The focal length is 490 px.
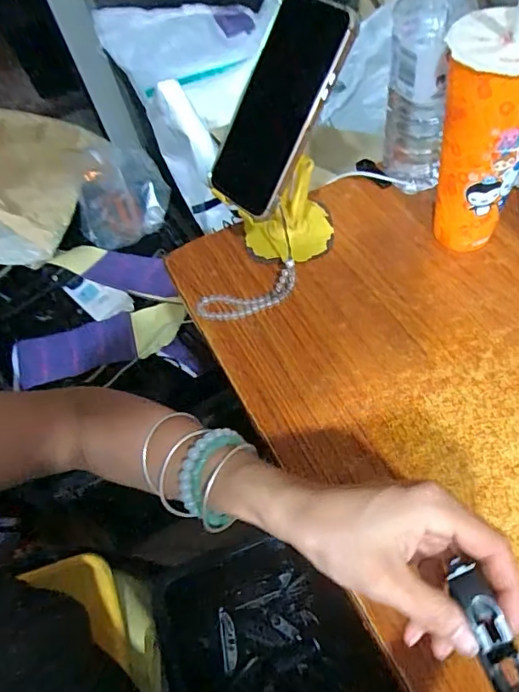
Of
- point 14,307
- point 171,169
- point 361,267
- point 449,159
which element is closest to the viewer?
point 449,159

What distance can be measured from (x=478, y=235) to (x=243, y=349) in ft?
0.811

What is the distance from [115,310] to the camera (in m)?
0.922

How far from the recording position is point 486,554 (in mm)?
219

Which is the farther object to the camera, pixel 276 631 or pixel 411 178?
pixel 276 631

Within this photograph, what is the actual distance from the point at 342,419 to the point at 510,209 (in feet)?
0.969

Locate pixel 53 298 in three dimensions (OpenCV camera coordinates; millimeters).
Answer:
(-380, -86, 974)

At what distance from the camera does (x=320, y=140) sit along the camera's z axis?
30.01 inches

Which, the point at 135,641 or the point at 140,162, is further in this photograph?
the point at 140,162

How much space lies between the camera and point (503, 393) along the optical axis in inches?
14.94

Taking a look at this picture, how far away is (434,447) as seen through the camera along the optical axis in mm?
362

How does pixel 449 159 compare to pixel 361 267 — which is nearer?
pixel 449 159

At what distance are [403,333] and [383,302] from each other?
39 millimetres

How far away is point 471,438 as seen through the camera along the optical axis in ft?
1.186

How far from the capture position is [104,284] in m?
0.969

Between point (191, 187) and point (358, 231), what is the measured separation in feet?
1.373

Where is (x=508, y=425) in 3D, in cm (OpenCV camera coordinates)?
(19.5, 6.3, 36.4)

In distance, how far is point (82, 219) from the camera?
3.388 feet

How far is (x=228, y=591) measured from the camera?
69.6cm

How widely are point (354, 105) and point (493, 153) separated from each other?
76.6cm

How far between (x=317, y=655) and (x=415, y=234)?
0.565 m

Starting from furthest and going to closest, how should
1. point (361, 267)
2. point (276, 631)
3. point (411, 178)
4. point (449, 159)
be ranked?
point (276, 631) > point (411, 178) > point (361, 267) > point (449, 159)

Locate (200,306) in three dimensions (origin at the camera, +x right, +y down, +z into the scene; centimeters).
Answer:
(-5.3, -3.6, 47.4)
